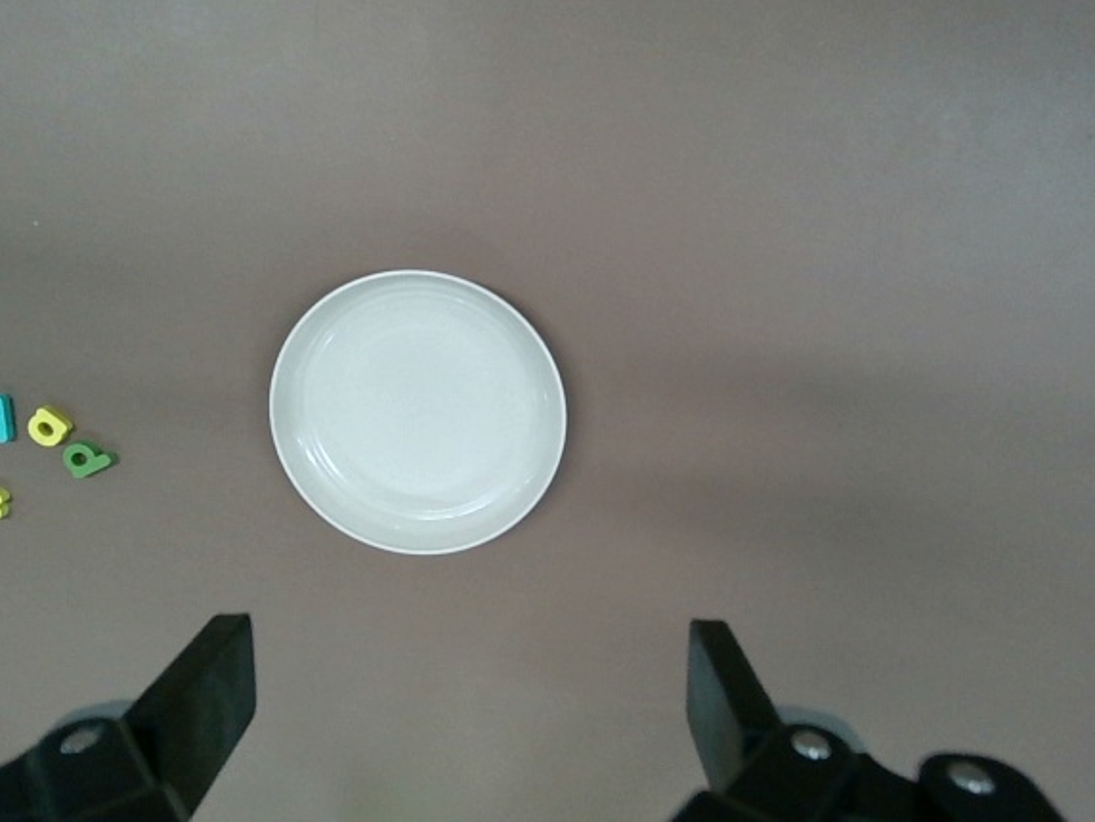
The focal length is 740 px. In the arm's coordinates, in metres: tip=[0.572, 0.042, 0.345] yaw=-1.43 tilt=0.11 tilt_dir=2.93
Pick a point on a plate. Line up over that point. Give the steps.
Plate: at (417, 392)
Spot straight below the gripper: (523, 347)
Error right in the picture ≈ -0.074 m
Error up in the picture ≈ -0.035 m
Picture right, in the arm's axes = (cos(yaw), sin(yaw)) = (cos(-1.43), sin(-1.43)) = (0.140, -0.990)
Picture up, in the arm's axes = (-sin(yaw), cos(yaw)) = (0.990, 0.140)
Move = error right × picture right + error up × picture up = -0.074 × (0.140, -0.990) + (-0.035) × (0.990, 0.140) = (-0.045, 0.068) m
Target = tip + move = (0.572, 0.042) + (-0.045, 0.068) = (0.527, 0.110) m
Distance to move = √((-0.045)² + 0.068²) = 0.082 m
Lined up before moving (within 0.02 m)? 0.082 ≥ 0.02, so no
